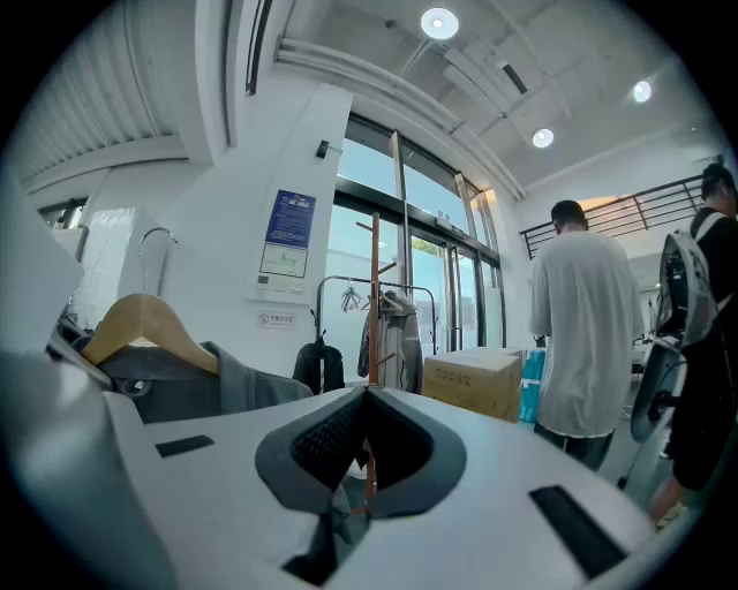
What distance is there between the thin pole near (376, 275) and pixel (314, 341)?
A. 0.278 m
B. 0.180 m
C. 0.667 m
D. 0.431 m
C. 0.667 m

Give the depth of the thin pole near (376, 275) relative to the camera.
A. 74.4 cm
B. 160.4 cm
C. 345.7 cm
A. 74.4 cm

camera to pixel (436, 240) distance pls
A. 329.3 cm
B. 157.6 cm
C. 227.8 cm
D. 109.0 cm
C. 227.8 cm

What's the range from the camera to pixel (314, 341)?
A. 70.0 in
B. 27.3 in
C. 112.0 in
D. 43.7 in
D. 43.7 in

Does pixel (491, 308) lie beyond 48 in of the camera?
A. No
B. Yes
B. Yes

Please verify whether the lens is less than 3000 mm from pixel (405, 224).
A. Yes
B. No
A. Yes

